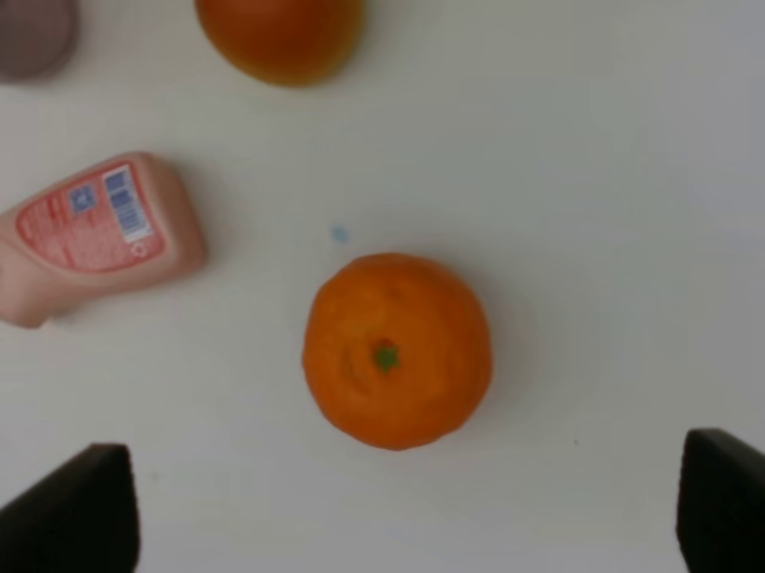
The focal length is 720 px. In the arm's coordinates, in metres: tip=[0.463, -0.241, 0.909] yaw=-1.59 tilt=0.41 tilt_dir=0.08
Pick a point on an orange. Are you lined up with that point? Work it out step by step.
Orange: at (397, 352)
Spot straight below the gripper: (410, 383)
Gap right in the image: about -0.004 m
Gap up in the image: about 0.011 m
Image right, in the arm's axes = (cos(yaw), sin(yaw)) = (cos(-1.59), sin(-1.59)) = (-0.019, -1.000)
Image up, in the arm's axes = (-sin(yaw), cos(yaw)) = (1.000, -0.019)
Move = gap right * image right + gap up * image up = -0.004 * (-0.019, -1.000) + 0.011 * (1.000, -0.019) = (0.011, 0.004) m
New position = tip + move = (0.463, -0.241) + (0.011, 0.004) = (0.474, -0.237) m
Distance to move = sqrt(0.011^2 + 0.004^2) = 0.012 m
Lined up (within 0.02 m)? 0.012 < 0.02, so yes
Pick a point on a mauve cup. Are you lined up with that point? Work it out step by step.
Mauve cup: at (38, 29)
Spot straight below the gripper: (410, 383)
Gap right in the image: about -0.157 m
Gap up in the image: about 0.146 m
Image right, in the arm's axes = (cos(yaw), sin(yaw)) = (cos(-1.59), sin(-1.59)) = (-0.019, -1.000)
Image up, in the arm's axes = (-sin(yaw), cos(yaw)) = (1.000, -0.019)
Move = gap right * image right + gap up * image up = -0.157 * (-0.019, -1.000) + 0.146 * (1.000, -0.019) = (0.149, 0.154) m
New position = tip + move = (0.463, -0.241) + (0.149, 0.154) = (0.612, -0.087) m
Distance to move = sqrt(0.149^2 + 0.154^2) = 0.214 m
Lined up (within 0.02 m)? 0.214 >= 0.02, so no
